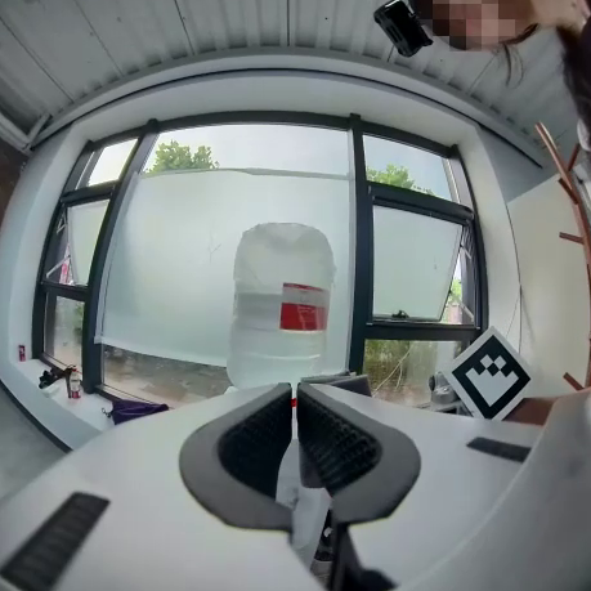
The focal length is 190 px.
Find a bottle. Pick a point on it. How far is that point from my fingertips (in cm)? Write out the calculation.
Where the fingertips would meet: pixel (302, 376), depth ≈ 11.0 cm
Bottle: pixel (283, 264), depth ≈ 42.6 cm
Ahead = object depth − fingertip depth = 42.6 − 11.0 = 31.6 cm
Right of the fingertips ≈ -2.1 cm
Down from the fingertips ≈ -10.3 cm
Total distance = √(ahead² + right² + down²) = √(31.6² + (-2.1)² + (-10.3)²) = 33.3 cm
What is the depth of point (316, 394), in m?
0.093
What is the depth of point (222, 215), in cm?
113.0
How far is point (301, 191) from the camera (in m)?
1.139
